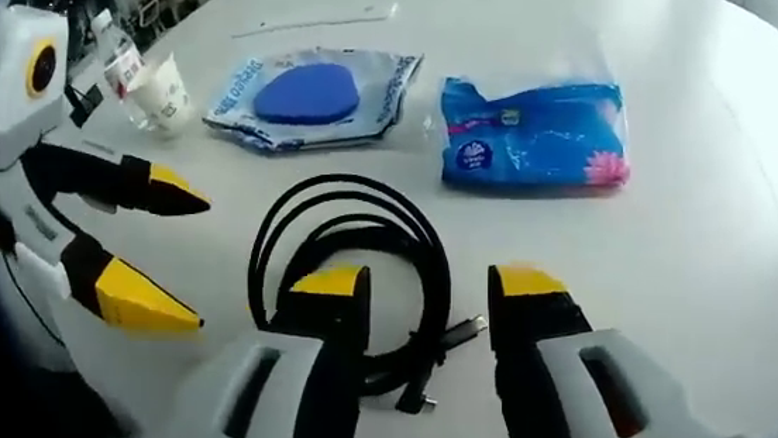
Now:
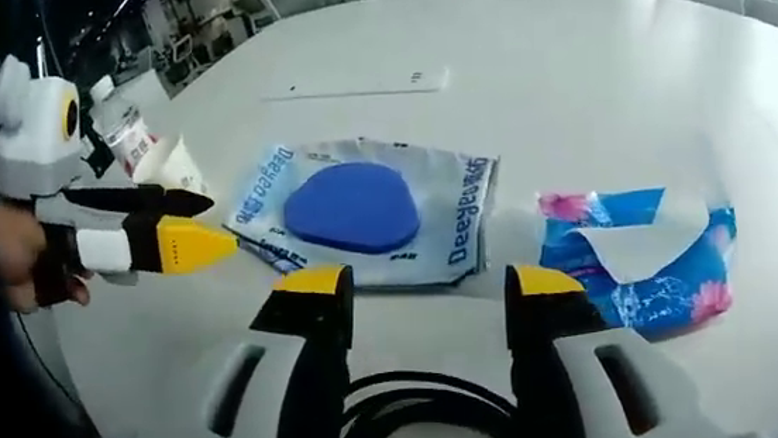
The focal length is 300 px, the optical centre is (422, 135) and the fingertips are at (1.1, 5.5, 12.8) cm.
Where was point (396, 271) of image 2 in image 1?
[337, 131]
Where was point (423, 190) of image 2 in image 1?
[364, 79]
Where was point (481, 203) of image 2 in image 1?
[404, 80]
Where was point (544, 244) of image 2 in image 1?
[443, 98]
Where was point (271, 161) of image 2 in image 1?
[244, 70]
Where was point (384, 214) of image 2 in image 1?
[331, 96]
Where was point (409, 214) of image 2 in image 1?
[351, 94]
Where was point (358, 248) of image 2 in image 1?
[310, 121]
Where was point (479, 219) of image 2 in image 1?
[402, 89]
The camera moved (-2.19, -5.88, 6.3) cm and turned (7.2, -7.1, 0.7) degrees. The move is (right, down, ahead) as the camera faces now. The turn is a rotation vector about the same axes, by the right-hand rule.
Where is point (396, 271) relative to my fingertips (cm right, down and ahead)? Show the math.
Same point in image 1: (337, 131)
Lens distortion: too large to triangulate
Depth by eye ≈ 17.5 cm
Right of the camera ≈ -1.7 cm
Down from the camera ≈ 8.6 cm
Offset = (right, down, depth) − fingertips = (-1.7, 8.6, 17.5) − (1.1, 5.5, 12.8) = (-2.8, 3.1, 4.7) cm
Between the fingers? no
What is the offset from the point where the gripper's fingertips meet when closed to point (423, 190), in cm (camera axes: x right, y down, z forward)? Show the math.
Same point in image 1: (364, 79)
Lens distortion: small
Corrected for the turn = (364, 79) rotated by (-7.2, 7.1, -0.7) degrees = (402, 118)
Disparity in y = 118 − 190 = -72 px
Pixels from centre = 118 − 135 = -17 px
Depth = (focal length × move down − pixels from centre × move ahead) / disparity = (300 × (-5.88) − (-17) × 6.3) / (-72) = (-1764 − (-107.1)) / (-72) = -1656.9 / (-72) = 23.0 cm
Right of the camera = (x − centre x) × depth / focal length = (423 − 422) × 23.0 / 300 = 0.1 cm
Down from the camera = (y − centre y) × depth / focal length = (190 − 135) × 23.0 / 300 = 4.2 cm
Offset = (right, down, depth) − fingertips = (0.1, 4.2, 23.0) − (1.1, 5.5, 12.8) = (-1.0, -1.3, 10.2) cm
Between the fingers? no
